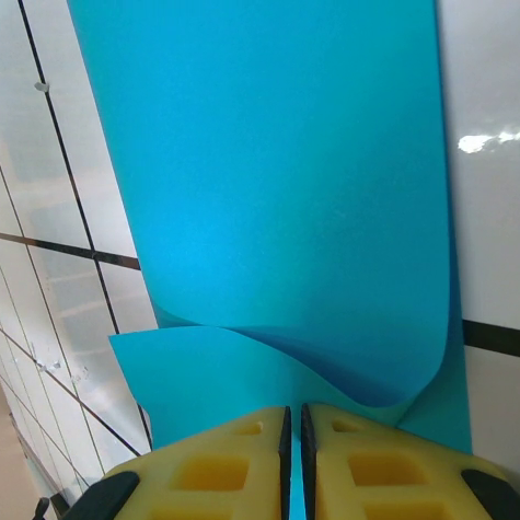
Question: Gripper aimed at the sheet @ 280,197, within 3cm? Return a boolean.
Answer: False

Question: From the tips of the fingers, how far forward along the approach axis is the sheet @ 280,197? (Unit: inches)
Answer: 0.4in

